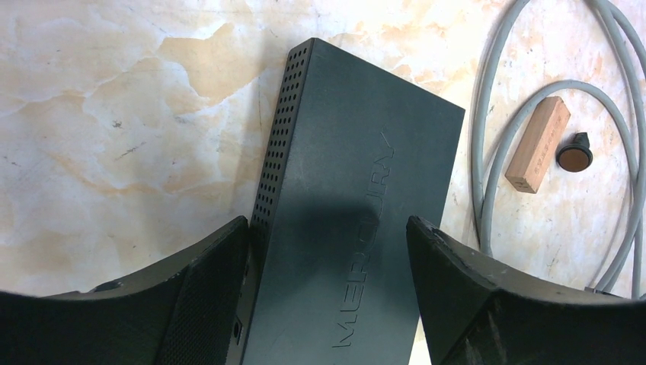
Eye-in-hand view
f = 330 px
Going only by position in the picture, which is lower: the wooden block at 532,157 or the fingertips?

the fingertips

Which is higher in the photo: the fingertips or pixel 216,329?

the fingertips

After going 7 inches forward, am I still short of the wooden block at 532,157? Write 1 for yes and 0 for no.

0

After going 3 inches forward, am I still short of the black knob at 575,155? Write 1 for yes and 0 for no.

1

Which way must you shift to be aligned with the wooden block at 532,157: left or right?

right

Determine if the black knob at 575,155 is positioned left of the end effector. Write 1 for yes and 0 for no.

0

